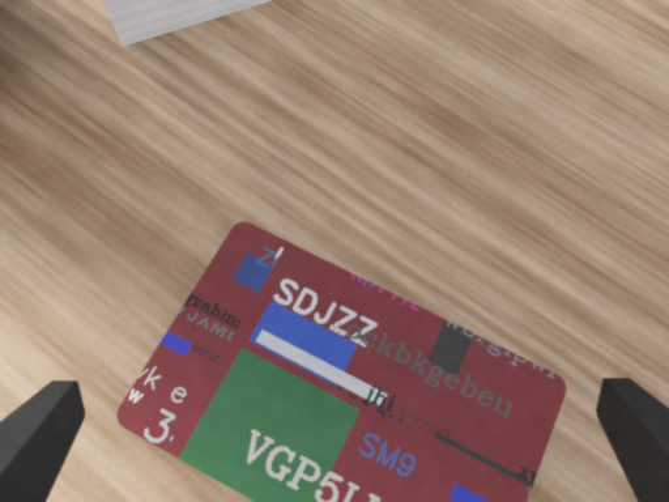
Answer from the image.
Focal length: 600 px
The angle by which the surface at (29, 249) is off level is 0 deg.
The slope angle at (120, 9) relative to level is 90 deg.
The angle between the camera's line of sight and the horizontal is 69 deg.
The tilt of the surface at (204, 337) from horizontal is 0 deg.
